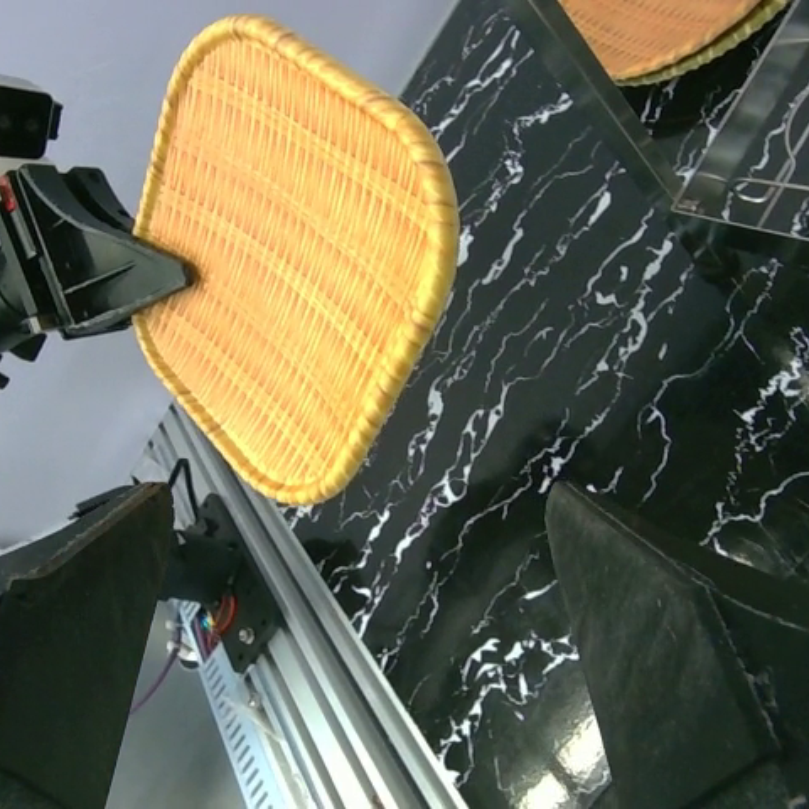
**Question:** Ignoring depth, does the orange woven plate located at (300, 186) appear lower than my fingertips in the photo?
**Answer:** no

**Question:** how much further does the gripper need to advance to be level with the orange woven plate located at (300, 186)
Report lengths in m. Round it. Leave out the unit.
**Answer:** 0.19

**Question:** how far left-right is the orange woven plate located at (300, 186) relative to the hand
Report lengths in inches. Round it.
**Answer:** 1 to the left

